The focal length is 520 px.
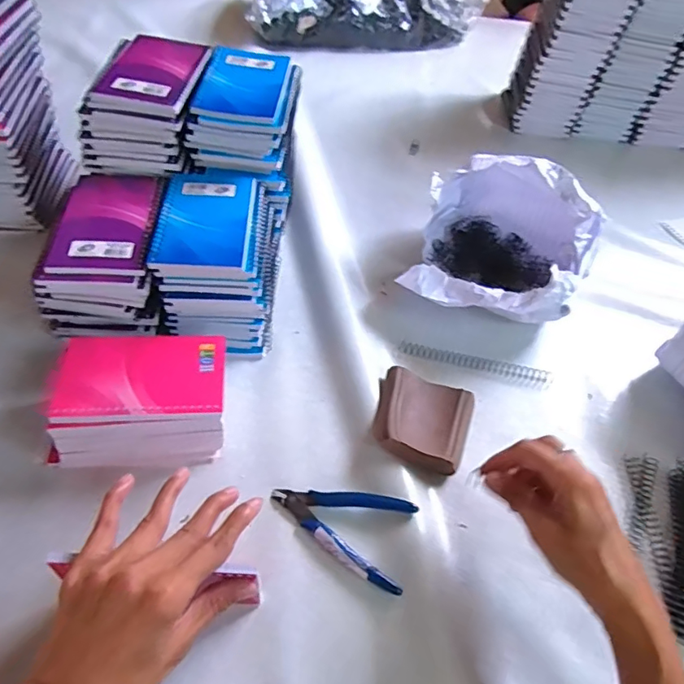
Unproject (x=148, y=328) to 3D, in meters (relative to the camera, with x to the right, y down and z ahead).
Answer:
(-0.194, -0.014, 0.522)

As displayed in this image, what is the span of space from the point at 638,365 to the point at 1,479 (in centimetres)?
64.0

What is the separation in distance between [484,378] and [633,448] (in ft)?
0.50

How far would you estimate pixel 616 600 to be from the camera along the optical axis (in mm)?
304

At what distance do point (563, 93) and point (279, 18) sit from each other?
50.3cm

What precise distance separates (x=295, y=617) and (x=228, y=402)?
200mm

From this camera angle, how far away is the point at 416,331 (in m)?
0.58

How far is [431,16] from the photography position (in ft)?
3.28

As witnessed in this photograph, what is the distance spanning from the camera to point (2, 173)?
546 millimetres

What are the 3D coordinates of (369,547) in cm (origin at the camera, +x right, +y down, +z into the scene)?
(2.2, 16.5, 41.6)

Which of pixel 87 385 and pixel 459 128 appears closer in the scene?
pixel 87 385

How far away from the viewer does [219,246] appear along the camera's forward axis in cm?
47.0

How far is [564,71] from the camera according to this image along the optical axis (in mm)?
790

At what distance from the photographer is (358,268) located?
0.62 metres

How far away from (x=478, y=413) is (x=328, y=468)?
0.530 feet

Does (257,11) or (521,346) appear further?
(257,11)

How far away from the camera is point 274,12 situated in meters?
0.92

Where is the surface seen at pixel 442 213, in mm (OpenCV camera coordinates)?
(115, -148, 604)

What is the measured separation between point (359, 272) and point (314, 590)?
1.161 ft

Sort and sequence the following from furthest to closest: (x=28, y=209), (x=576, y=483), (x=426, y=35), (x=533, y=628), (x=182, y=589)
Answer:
(x=426, y=35), (x=28, y=209), (x=533, y=628), (x=576, y=483), (x=182, y=589)

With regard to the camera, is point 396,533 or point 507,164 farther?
point 507,164

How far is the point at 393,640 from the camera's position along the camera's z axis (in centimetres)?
37.8

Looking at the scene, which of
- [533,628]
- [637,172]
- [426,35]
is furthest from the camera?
[426,35]
